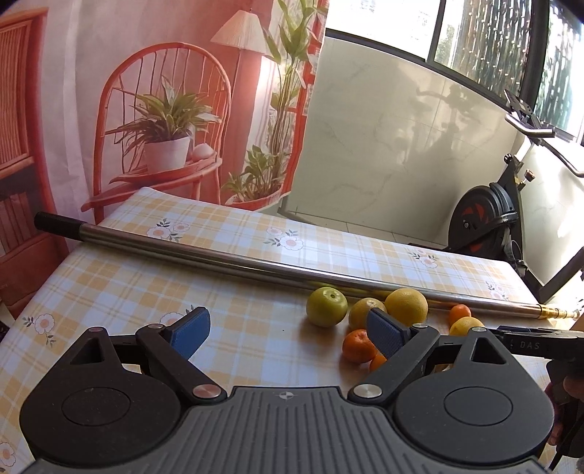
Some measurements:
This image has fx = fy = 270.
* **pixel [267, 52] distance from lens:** 70.4 centimetres.
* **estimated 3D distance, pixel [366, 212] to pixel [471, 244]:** 61.7 centimetres.
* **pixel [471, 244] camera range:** 113.2 centimetres.
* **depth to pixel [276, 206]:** 126.9 centimetres.
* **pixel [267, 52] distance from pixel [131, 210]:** 65.5 centimetres.
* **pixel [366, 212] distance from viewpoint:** 149.7 centimetres.
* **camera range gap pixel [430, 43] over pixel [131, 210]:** 57.1 centimetres.
